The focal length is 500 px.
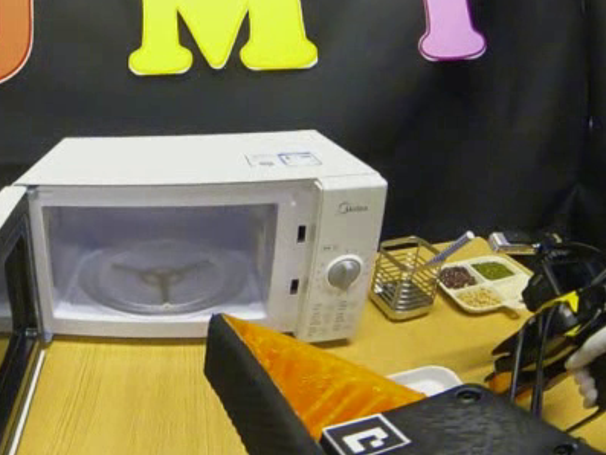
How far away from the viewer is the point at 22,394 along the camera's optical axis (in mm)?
408

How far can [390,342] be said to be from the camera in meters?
0.605

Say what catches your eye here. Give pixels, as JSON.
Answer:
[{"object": "glass turntable", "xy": [156, 272]}]

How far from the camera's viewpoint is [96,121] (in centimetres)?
74.4

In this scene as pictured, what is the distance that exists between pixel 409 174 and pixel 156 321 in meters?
0.612

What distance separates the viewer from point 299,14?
803 millimetres

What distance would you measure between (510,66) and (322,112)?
0.475 meters

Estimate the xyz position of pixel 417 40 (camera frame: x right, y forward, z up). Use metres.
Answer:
(0.243, 0.864, 0.373)

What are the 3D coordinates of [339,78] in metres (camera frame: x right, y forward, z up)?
(0.077, 0.854, 0.294)

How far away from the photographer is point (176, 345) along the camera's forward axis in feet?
1.831

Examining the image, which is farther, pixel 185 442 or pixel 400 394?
pixel 185 442

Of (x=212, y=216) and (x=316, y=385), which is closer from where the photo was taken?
(x=316, y=385)

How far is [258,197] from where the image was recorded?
0.495 meters

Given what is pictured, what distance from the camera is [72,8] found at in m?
0.661

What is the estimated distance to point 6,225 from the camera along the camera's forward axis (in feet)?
1.149

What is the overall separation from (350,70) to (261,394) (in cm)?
82.2

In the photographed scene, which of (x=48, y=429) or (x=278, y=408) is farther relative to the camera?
(x=48, y=429)

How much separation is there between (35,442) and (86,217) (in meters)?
0.345
